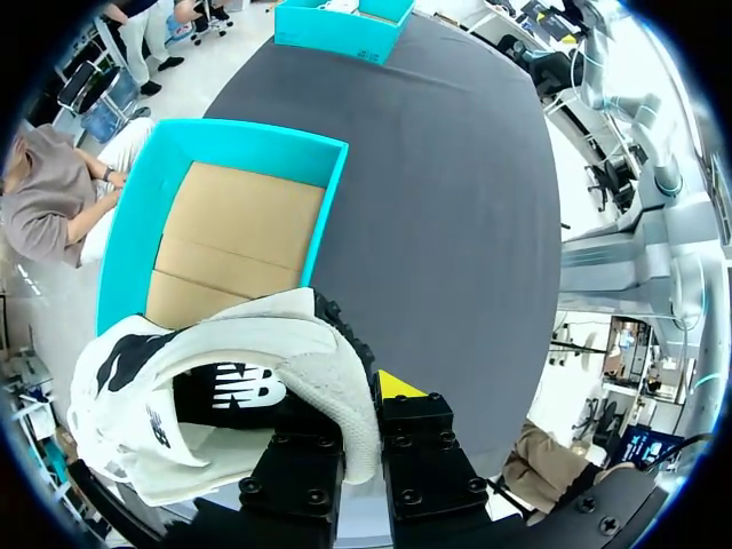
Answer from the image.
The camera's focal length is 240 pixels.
1. Let me know how far beyond the spot at <174, 199> the spot at <490, 466> sits along the viewing direction.
0.155m
2. Let me know how far beyond the white shoe near <262, 343> the spot at <365, 174> sits along the viewing direction.
0.326m
3. Let me know how far beyond the spot at <273, 223> the spot at <464, 328> sits along the viewing direction.
0.080m
4. Let me know how far beyond the spot at <421, 429> the spot at <334, 76> sits along the viewing direction.
0.327m
5. Based on this photo, what's the distance between the white shoe near <262, 343> and the spot at <273, 223>?
0.323m
6. I'm wondering how far the spot at <464, 328> is from the spot at <490, 466>.
0.470m
